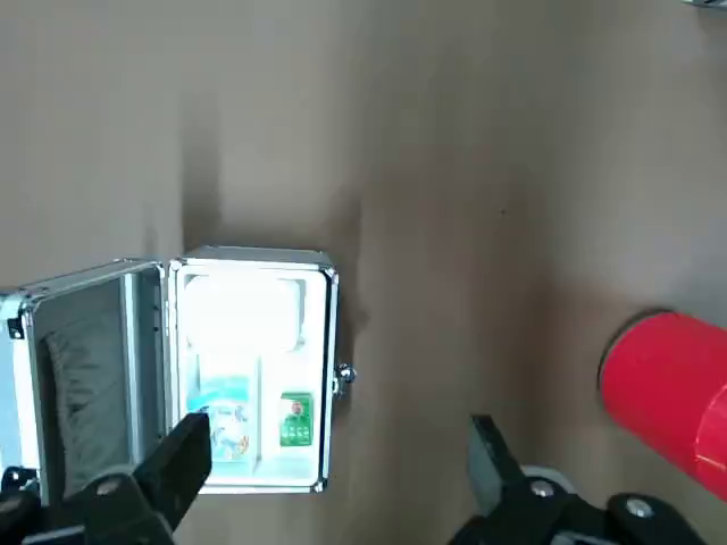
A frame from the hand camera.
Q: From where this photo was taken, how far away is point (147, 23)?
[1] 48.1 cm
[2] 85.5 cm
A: [1] 48.1 cm
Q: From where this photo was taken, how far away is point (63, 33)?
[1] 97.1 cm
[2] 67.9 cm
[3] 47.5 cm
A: [3] 47.5 cm
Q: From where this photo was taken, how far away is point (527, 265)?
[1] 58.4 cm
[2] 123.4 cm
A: [1] 58.4 cm
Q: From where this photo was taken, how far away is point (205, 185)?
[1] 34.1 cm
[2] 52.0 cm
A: [2] 52.0 cm
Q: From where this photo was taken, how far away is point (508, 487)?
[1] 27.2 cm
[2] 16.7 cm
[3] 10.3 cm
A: [3] 10.3 cm
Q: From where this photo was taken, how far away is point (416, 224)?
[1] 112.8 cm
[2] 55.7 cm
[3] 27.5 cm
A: [2] 55.7 cm
